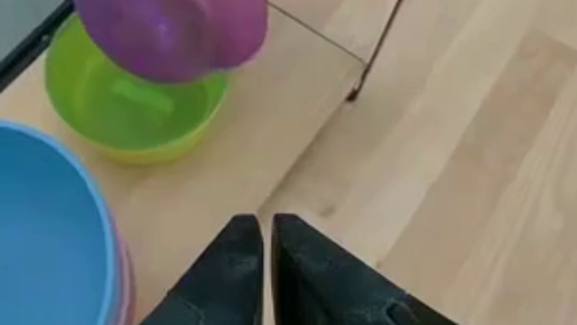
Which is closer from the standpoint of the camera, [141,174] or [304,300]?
[304,300]

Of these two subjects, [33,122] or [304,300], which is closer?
[304,300]

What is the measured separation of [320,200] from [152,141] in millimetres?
132

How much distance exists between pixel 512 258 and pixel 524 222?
3.1cm

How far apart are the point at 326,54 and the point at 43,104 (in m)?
0.208

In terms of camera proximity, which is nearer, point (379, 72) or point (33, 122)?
point (33, 122)

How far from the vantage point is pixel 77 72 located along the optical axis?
41.6 cm

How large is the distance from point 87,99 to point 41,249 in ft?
0.439

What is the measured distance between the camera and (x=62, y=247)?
0.314 metres

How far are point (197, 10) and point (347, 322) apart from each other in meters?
0.281

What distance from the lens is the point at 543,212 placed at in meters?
0.487

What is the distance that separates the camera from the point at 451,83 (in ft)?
1.717

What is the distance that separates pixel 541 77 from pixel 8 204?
1.401 feet

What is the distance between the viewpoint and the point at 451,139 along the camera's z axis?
503 millimetres

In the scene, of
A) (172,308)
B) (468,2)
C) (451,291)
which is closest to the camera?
(172,308)

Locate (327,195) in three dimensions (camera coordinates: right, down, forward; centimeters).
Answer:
(2.8, 2.4, 47.1)

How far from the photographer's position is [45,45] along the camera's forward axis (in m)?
0.468

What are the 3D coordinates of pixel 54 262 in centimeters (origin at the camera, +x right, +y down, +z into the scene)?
(-12.1, 5.2, 31.4)

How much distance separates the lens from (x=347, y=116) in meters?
0.499

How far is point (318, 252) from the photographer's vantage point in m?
0.088

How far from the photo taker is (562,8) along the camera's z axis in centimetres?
56.8

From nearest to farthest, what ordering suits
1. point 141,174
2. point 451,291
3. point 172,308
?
1. point 172,308
2. point 141,174
3. point 451,291

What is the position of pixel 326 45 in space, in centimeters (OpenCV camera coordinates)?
(2.7, -8.8, 46.9)
